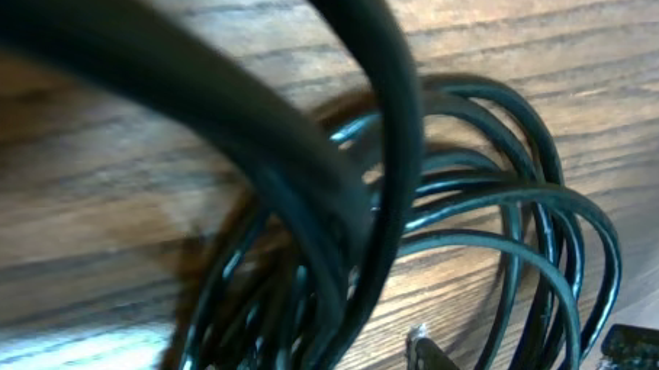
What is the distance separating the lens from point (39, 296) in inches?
3.08

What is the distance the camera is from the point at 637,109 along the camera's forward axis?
0.143 m

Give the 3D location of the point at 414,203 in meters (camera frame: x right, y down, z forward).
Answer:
(0.019, 0.004, 0.106)

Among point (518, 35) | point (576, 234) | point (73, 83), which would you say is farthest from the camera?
point (576, 234)

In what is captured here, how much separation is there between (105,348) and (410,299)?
7.6cm

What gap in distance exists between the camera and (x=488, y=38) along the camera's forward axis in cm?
10.0

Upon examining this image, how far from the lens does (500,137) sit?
0.364 feet

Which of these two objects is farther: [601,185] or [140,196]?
[601,185]

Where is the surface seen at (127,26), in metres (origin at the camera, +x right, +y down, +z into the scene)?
(-0.028, -0.022, 0.066)

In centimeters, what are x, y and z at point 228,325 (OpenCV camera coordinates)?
(-2.1, 2.9, 9.8)

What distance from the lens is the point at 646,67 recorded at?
0.442 feet

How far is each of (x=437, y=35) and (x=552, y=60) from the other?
0.125 ft

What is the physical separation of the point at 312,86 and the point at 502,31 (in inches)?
1.83

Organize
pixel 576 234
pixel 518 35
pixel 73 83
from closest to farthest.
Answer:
pixel 73 83 → pixel 518 35 → pixel 576 234

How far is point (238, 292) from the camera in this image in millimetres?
97

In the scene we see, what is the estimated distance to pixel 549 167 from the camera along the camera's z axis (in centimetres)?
12.5

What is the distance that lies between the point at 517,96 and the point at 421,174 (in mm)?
31

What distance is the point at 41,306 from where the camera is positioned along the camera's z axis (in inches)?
3.12

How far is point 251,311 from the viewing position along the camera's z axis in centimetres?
9.6

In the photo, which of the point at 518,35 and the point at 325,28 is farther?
the point at 518,35

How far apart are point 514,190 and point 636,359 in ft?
0.454

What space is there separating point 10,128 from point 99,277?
2.9 cm

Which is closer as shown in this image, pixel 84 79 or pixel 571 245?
pixel 84 79
